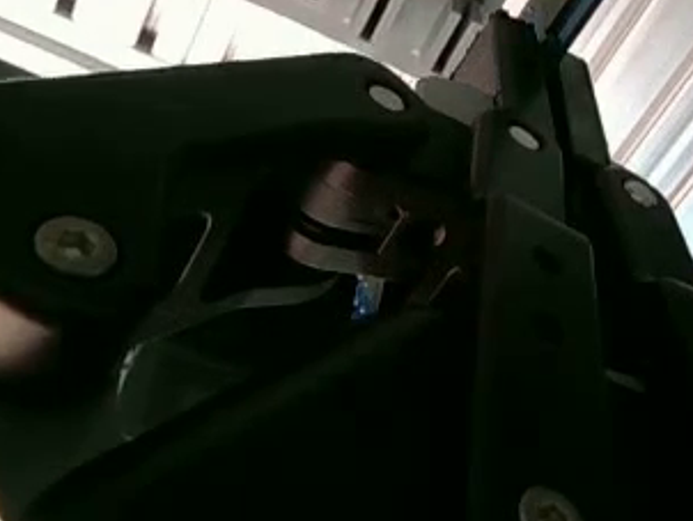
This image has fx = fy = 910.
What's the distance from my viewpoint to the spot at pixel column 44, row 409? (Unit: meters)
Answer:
0.080 m
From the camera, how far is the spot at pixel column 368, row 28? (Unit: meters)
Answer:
0.399 m
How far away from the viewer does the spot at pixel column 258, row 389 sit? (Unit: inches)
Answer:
3.0 in
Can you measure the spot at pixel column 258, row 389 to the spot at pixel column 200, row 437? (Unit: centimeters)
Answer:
0.7 cm
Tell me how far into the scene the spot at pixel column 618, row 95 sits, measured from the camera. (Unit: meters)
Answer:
0.431 m
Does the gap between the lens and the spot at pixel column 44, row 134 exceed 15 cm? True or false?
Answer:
False
